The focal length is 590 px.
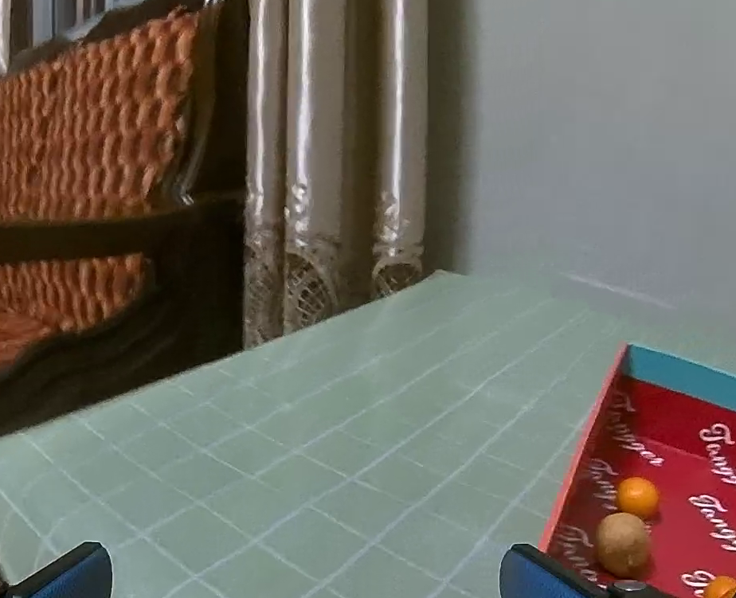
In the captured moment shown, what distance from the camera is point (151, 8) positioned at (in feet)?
2.86

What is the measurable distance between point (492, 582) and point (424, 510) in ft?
0.18

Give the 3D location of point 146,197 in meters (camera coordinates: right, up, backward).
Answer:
(-0.294, 0.145, -0.766)

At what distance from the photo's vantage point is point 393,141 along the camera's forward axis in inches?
26.43

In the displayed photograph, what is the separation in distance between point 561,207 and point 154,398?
0.49 metres

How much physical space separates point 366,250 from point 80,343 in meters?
0.37

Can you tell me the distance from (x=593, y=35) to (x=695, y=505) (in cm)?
51.2

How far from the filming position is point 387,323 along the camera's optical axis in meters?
0.51

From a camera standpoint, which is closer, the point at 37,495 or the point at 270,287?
the point at 37,495

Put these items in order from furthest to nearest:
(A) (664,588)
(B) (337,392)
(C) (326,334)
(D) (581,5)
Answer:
(D) (581,5)
(C) (326,334)
(B) (337,392)
(A) (664,588)

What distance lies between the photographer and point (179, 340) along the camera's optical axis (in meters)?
0.77

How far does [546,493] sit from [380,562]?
0.10 m

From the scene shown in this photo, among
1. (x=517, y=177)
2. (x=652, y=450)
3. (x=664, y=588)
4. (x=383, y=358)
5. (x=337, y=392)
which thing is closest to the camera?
(x=664, y=588)

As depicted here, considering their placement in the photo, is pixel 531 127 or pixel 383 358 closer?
pixel 383 358

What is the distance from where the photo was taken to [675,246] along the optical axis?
576 mm

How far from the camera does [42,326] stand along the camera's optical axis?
921 mm

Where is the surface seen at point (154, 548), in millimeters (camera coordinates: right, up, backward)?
(-88, -102, -221)

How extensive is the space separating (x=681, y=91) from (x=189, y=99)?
1.975 ft

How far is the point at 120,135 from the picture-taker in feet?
2.73

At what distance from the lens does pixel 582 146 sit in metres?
0.62

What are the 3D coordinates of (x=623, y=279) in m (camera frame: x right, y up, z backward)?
(0.282, 0.031, -0.619)

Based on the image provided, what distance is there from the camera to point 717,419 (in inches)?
12.29

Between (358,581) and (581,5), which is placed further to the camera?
(581,5)
